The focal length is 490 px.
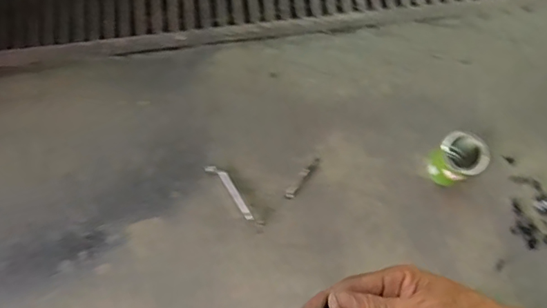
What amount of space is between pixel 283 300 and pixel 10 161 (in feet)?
2.660

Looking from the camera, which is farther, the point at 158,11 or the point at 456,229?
the point at 158,11

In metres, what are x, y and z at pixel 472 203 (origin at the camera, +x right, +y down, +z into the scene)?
(0.526, 0.131, 1.304)

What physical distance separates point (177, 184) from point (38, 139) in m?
0.402

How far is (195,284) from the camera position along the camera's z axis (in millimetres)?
1248

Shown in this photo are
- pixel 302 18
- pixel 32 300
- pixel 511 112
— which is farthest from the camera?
pixel 302 18

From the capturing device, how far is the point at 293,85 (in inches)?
55.32

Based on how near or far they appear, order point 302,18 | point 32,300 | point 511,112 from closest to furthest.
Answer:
point 32,300 → point 511,112 → point 302,18

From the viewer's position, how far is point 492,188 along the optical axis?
1318 mm

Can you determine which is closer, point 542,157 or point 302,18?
point 542,157

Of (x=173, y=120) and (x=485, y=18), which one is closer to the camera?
(x=173, y=120)

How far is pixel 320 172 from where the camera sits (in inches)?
52.11

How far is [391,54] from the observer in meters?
1.462

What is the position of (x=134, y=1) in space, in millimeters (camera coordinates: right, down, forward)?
(-449, -491, 1588)

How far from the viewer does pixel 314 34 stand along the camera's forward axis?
150.6 cm

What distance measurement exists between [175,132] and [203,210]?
0.760 ft

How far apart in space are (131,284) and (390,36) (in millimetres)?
1017

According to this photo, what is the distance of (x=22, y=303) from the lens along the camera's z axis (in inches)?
47.63

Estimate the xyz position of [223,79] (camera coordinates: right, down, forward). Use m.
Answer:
(-0.143, -0.212, 1.406)

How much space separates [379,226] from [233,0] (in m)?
0.847

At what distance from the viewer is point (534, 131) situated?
1374mm

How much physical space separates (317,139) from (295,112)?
98mm

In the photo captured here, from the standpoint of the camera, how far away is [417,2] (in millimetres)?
1587
